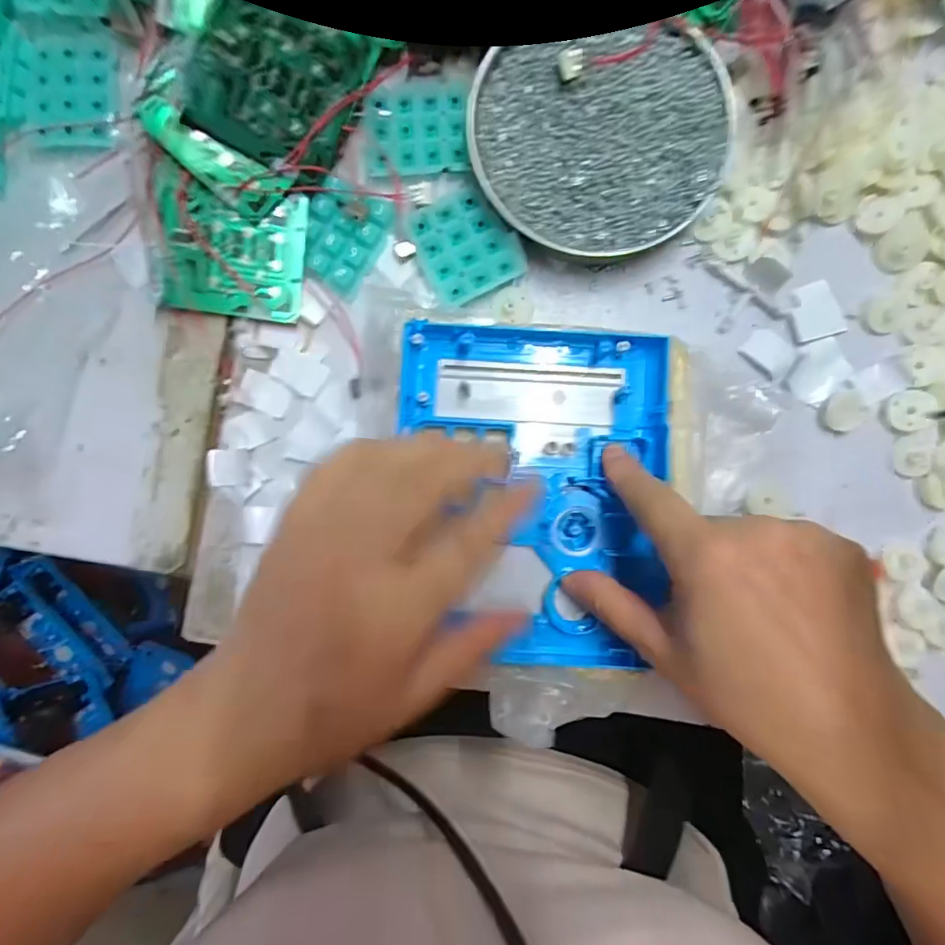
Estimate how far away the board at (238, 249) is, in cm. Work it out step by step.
Endpoints: (169, 156), (169, 308)
Physical size ≈ 8.0 cm
Size in pixels = 308 - 156 = 152 px
Focal length ≈ 530 px
Depth = focal length · physical size / size in pixels = 530 · 8.0 / 152 = 27.9 cm
